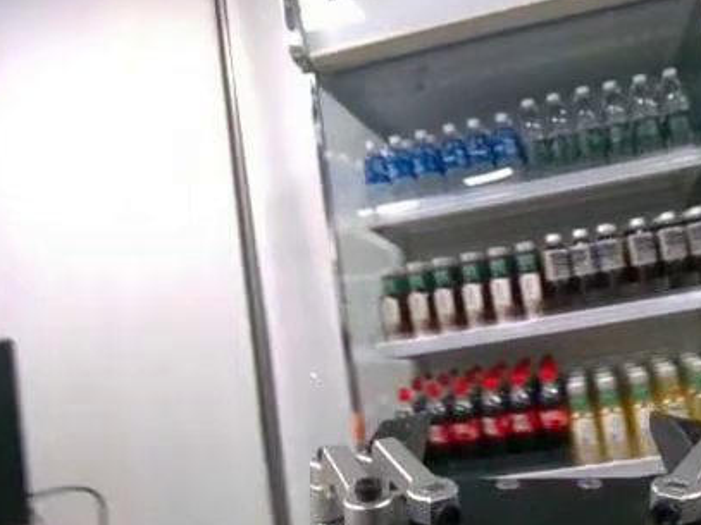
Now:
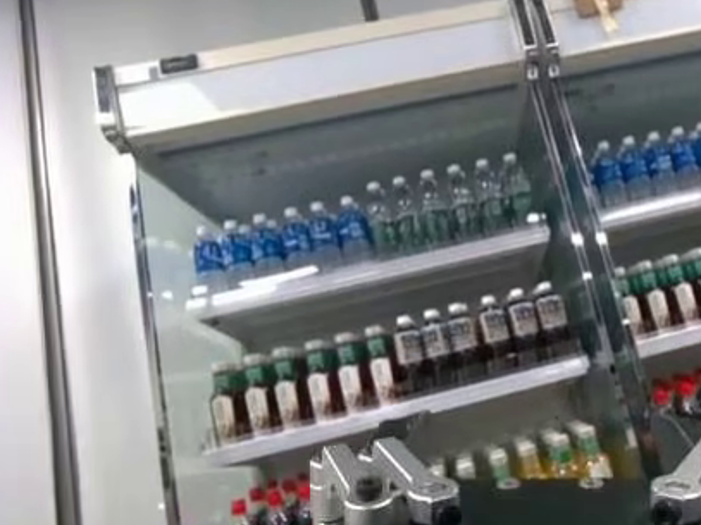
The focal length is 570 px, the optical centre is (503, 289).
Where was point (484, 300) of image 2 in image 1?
[634, 222]
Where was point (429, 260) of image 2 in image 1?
[580, 180]
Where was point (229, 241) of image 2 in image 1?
[394, 155]
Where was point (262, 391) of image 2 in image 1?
[424, 296]
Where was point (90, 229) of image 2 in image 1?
[271, 138]
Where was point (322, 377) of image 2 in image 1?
[476, 287]
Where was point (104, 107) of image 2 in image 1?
[291, 29]
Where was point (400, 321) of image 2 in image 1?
[549, 238]
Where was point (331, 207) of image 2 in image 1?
[487, 123]
